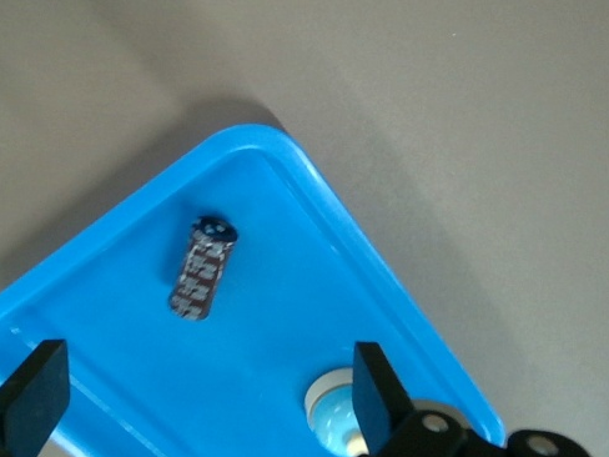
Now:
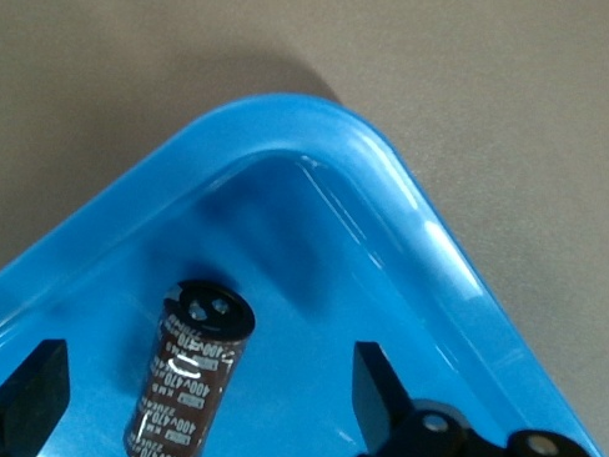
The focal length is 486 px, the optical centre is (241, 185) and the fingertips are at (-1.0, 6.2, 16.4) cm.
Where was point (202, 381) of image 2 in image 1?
[213, 264]
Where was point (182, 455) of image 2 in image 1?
[202, 306]
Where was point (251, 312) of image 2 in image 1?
[237, 231]
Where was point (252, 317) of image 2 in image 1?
[237, 234]
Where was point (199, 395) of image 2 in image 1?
[210, 271]
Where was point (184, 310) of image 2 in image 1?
[202, 229]
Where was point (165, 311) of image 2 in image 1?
[192, 229]
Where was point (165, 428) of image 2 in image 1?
[192, 291]
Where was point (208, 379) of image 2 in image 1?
[216, 263]
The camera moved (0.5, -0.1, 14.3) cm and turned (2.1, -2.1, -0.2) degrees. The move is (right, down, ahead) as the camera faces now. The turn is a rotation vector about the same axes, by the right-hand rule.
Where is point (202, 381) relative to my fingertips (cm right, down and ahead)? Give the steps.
Match in image 1: (213, 264)
Lens distortion: small
Corrected for the turn = (213, 264) rotated by (-2.1, 2.1, 0.2) degrees = (230, 282)
Parallax in y = 282 - 381 = -99 px
Pixels from centre = 282 - 185 = 97 px
Depth = (focal length · move down - pixels from centre · move ahead) / parallax = (486 · (-0.1) - 97 · 14.3) / (-99) = (-48.6 - 1387.1) / (-99) = -1435.7 / (-99) = 14.5 cm
Right of the camera = (x - centre x) · depth / focal length = (202 - 241) · 14.5 / 486 = -1.2 cm
Down from the camera = (y - centre y) · depth / focal length = (381 - 185) · 14.5 / 486 = 5.8 cm
From the fingertips = (right, down, depth) - fingertips = (-1.2, 5.8, 14.5) - (-1.0, 6.2, 16.4) = (-0.2, -0.4, -1.9) cm
Would closing now pinch that exact spot? yes
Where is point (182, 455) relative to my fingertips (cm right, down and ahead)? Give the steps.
Match in image 1: (202, 306)
Lens distortion: small
Corrected for the turn = (202, 306) rotated by (-2.1, 2.1, 0.2) degrees = (219, 325)
Parallax in y = 325 - 455 = -130 px
Pixels from centre = 325 - 185 = 140 px
Depth = (focal length · move down - pixels from centre · move ahead) / parallax = (486 · (-0.1) - 140 · 14.3) / (-130) = (-48.6 - 2002) / (-130) = -2050.6 / (-130) = 15.8 cm
Right of the camera = (x - centre x) · depth / focal length = (182 - 241) · 15.8 / 486 = -1.9 cm
Down from the camera = (y - centre y) · depth / focal length = (455 - 185) · 15.8 / 486 = 8.8 cm
From the fingertips = (right, down, depth) - fingertips = (-1.9, 8.8, 15.8) - (-1.0, 6.2, 16.4) = (-0.9, 2.6, -0.6) cm
Would closing now pinch that exact spot? no
